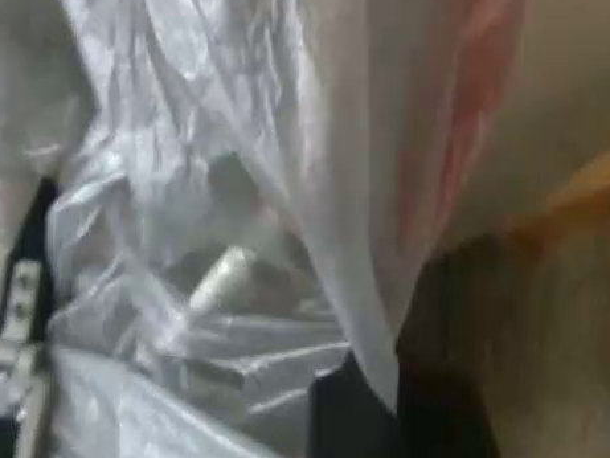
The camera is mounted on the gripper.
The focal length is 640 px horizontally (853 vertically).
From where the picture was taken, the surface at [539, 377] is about 654 millimeters away.
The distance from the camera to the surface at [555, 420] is 623 millimeters.
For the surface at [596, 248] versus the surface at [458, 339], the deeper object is the surface at [458, 339].
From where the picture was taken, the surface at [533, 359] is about 668 millimeters away.
